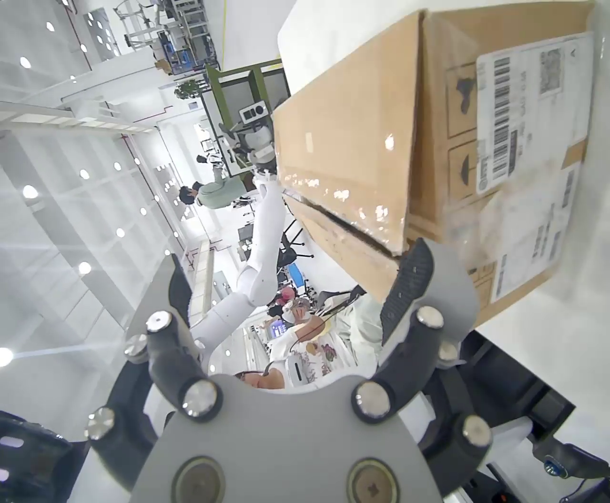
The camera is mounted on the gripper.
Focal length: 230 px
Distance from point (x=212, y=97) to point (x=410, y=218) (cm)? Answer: 206.0 cm
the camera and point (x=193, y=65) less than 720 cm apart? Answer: yep
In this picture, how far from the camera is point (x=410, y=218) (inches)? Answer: 5.5 in
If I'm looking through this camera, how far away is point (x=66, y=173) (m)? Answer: 4.375 m
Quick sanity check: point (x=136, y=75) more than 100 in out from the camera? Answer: yep
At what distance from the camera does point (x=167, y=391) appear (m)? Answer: 0.060 m
